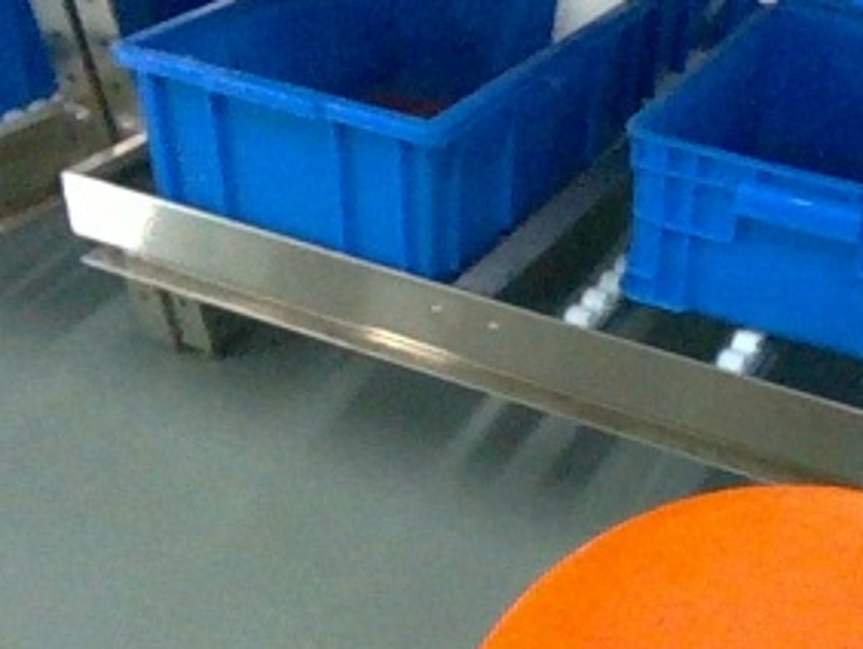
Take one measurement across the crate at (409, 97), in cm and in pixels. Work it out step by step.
True size ~ 45.6 cm
Endpoints: (166, 26), (594, 152)
Size in the image = sqrt((594 - 166)**2 + (152 - 26)**2) = 446 px
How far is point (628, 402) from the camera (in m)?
1.070
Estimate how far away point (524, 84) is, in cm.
115.1
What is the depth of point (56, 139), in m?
1.387
